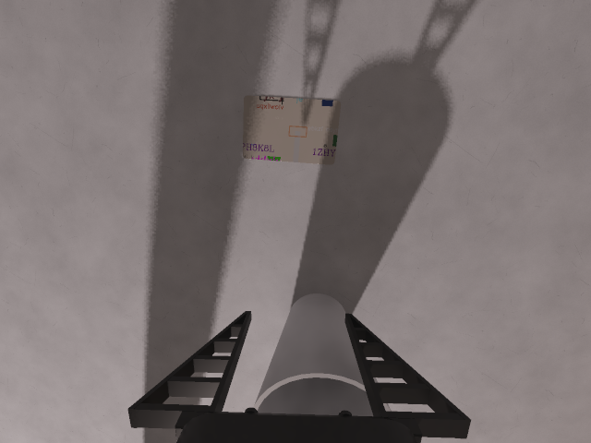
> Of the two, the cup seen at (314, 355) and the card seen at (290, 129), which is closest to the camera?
That's the cup.
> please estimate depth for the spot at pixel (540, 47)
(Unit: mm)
It's roughly 166 mm from the lens.
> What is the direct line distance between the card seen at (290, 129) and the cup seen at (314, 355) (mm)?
It comes to 178 mm.
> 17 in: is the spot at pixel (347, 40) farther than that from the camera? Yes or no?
No.
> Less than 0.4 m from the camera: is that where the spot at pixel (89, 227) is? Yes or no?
Yes.
